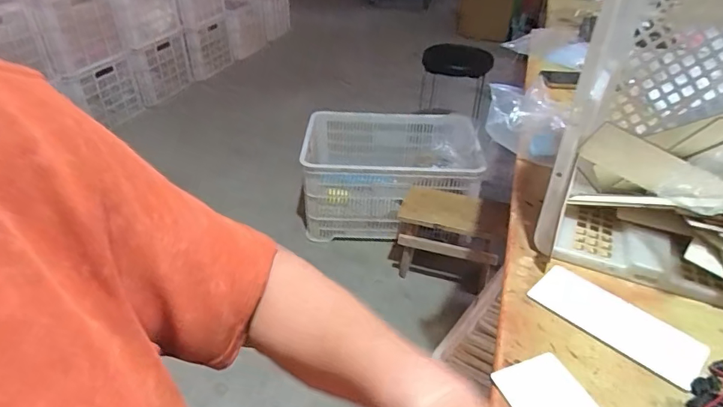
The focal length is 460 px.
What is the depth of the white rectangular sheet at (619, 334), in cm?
43.7
